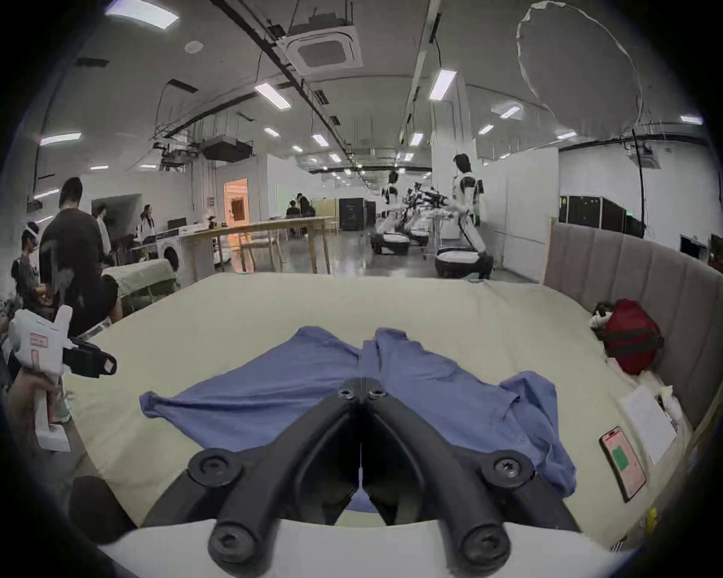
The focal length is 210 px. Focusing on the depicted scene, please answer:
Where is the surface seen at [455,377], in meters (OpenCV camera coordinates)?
(0.178, 0.168, 0.360)

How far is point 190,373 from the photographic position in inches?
14.15

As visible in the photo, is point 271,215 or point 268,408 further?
point 271,215

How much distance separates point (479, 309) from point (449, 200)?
1.793 m

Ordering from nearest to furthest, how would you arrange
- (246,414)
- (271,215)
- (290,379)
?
(246,414) < (290,379) < (271,215)

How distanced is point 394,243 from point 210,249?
9.651ft

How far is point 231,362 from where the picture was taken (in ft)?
1.372

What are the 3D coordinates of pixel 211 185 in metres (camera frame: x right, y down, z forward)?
(-5.416, -3.760, 5.877)

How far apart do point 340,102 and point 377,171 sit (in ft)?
9.898

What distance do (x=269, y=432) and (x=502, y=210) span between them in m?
3.632

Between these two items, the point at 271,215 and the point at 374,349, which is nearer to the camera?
the point at 374,349

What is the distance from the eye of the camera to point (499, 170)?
2.554 metres

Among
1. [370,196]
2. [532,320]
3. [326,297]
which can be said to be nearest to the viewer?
[532,320]

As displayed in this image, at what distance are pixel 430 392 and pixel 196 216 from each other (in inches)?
339.46

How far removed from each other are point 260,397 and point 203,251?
2.806 metres

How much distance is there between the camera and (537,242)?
2.051 m

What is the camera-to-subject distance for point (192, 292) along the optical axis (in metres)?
0.885

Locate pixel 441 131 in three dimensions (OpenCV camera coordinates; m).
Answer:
(2.149, -4.271, 4.494)

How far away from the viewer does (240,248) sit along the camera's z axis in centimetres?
291.0

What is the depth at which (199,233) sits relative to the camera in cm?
188.8

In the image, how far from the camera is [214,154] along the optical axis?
188.26 inches

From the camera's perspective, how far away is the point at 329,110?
19.300 ft

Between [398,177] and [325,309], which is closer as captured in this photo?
[325,309]
